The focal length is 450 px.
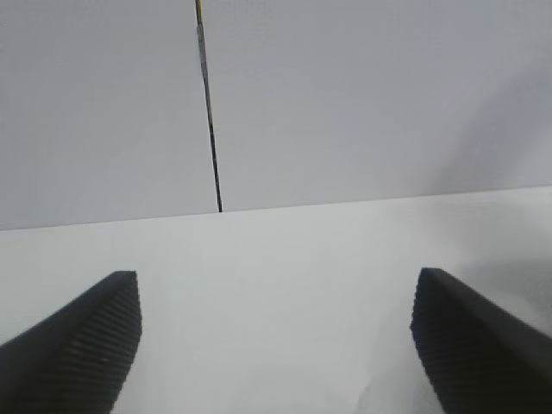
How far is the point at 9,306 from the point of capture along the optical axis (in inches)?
14.60

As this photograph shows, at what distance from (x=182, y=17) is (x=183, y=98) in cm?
7.2

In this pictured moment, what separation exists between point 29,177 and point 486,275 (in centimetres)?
43.8

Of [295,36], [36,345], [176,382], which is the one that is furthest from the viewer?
[295,36]

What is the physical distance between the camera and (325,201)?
1.649ft

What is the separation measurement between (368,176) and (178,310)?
0.249 meters

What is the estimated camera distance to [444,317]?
104mm

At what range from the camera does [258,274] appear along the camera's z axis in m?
0.395

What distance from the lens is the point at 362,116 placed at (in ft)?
1.458

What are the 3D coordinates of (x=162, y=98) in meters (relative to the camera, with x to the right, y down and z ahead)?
(-0.112, -0.087, 0.408)

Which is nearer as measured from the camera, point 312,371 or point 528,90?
point 312,371

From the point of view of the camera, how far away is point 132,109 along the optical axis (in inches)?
16.22

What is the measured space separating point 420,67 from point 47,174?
37.8 cm

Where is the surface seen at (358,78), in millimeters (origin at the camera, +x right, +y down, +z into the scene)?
(70, -108, 419)

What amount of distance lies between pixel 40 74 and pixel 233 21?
6.81 inches

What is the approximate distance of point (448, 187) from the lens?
51.2 centimetres

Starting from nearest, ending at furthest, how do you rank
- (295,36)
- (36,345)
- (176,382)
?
(36,345) < (176,382) < (295,36)

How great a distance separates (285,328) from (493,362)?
27.1 centimetres

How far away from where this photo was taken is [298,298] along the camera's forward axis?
0.368m

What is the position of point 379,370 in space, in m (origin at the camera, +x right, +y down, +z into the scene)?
(0.066, 0.122, 0.308)

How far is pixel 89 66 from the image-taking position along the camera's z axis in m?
0.384

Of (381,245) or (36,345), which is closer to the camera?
(36,345)

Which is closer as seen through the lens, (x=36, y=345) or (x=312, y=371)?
(x=36, y=345)
